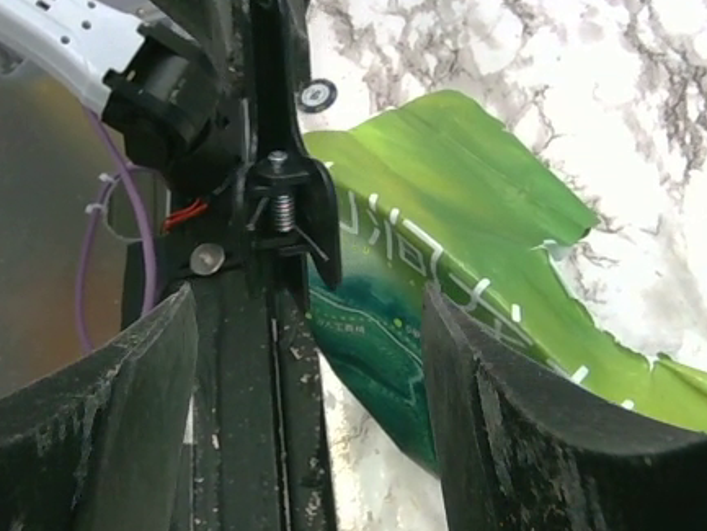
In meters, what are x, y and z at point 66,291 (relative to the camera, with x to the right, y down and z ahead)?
(-0.249, 0.022, 0.549)

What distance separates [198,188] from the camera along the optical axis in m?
0.537

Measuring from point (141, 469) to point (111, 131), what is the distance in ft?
1.921

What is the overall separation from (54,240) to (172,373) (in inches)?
20.40

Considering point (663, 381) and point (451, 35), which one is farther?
point (451, 35)

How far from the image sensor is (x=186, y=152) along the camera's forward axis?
485mm

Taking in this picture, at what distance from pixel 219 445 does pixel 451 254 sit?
0.881 ft

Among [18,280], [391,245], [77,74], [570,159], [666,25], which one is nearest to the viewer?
[391,245]

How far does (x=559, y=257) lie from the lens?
284 mm

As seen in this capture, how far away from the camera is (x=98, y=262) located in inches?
21.83

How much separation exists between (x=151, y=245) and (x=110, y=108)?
122 millimetres

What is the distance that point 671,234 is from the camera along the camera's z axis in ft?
1.466

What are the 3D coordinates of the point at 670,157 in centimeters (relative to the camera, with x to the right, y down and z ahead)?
(23.4, -8.0, 47.4)

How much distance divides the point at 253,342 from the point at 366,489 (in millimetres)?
138

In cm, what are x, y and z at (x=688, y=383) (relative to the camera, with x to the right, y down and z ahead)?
(12.1, 4.2, 23.8)

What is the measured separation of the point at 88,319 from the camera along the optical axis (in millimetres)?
529

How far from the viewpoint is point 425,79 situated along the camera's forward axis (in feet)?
1.862

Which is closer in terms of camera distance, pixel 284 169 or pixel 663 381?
pixel 284 169

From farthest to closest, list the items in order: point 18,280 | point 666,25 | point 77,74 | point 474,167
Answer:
point 18,280, point 666,25, point 77,74, point 474,167

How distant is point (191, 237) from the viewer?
1.762ft

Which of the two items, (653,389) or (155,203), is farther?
(155,203)

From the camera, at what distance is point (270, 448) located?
44.5cm

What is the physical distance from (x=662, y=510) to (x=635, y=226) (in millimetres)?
445
